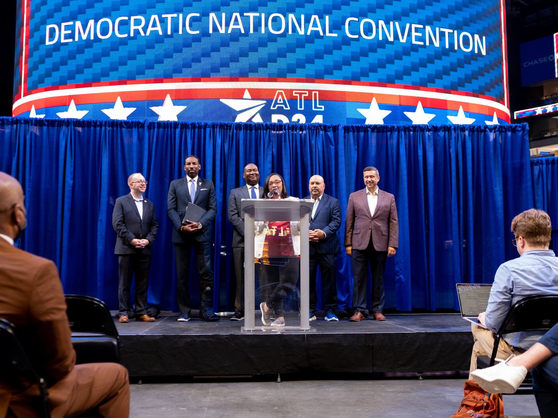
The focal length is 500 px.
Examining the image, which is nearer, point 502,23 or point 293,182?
point 293,182

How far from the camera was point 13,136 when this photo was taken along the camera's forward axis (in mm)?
5810

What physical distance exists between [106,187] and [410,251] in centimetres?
371

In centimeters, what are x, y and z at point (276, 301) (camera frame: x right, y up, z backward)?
(-2, -75, -410)

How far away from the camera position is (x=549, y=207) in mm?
6867

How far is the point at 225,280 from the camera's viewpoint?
597 centimetres

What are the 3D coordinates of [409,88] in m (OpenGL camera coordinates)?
(1.81, 1.67, -6.94)

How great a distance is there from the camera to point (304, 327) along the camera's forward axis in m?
4.08

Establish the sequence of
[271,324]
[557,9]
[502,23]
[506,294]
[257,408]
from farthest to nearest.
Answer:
1. [557,9]
2. [502,23]
3. [271,324]
4. [257,408]
5. [506,294]

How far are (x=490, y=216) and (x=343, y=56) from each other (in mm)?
2832

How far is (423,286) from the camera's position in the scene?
20.0 feet

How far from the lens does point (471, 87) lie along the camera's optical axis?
7.27 meters

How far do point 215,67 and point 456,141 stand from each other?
325 centimetres

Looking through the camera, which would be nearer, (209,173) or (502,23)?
(209,173)

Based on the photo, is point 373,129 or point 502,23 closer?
point 373,129

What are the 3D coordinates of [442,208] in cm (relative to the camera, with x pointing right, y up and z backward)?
(204, 1, -628)

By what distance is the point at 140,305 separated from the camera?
5130 millimetres

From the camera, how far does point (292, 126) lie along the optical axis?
6.24m

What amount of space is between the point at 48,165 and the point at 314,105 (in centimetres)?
340

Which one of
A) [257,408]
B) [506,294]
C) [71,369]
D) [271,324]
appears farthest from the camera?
[271,324]

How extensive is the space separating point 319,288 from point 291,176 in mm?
1411

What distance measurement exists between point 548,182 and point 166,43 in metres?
5.52

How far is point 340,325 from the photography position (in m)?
4.54
